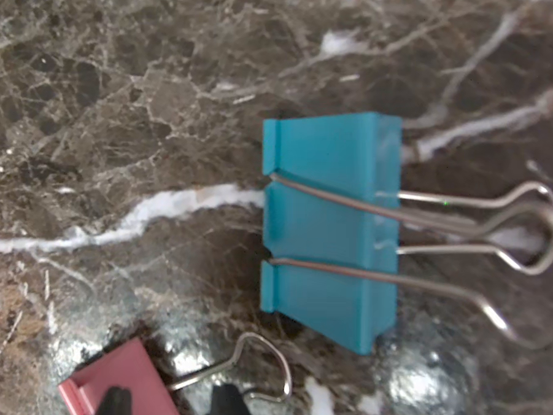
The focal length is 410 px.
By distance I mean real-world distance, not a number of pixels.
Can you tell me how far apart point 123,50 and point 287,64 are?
0.051 meters

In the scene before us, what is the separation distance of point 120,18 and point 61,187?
0.184ft

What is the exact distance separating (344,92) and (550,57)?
0.047 meters

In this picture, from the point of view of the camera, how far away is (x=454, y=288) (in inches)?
5.05

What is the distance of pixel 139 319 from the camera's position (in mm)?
131

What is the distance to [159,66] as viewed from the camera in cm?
12.2

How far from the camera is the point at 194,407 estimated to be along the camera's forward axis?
13.4 centimetres

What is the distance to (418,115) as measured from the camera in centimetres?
12.3

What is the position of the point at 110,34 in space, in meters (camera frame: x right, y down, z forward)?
(-0.053, -0.052, 0.121)

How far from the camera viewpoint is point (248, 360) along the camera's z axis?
0.132 metres

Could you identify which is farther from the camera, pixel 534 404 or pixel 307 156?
pixel 534 404

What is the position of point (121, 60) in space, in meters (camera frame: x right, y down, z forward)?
(-0.050, -0.044, 0.122)

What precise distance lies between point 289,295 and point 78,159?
7.7cm

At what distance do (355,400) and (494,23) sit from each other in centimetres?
10.1

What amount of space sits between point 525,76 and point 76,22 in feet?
0.417

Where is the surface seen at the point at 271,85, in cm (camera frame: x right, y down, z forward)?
(-0.3, -3.3, 12.2)

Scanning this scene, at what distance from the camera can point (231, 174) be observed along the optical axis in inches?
4.94

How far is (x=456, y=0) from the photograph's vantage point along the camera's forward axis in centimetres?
12.0

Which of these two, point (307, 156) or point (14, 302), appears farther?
point (14, 302)

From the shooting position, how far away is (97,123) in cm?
12.4
